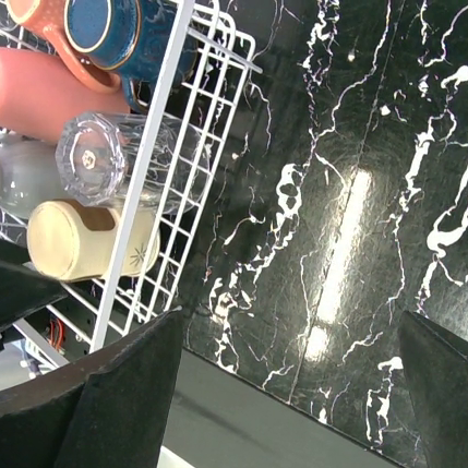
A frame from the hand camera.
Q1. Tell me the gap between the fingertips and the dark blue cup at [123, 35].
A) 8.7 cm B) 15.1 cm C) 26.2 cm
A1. C)

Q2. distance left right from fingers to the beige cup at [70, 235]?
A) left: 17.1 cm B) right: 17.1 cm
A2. A)

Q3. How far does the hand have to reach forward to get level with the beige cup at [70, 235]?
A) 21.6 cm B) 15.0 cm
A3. B)

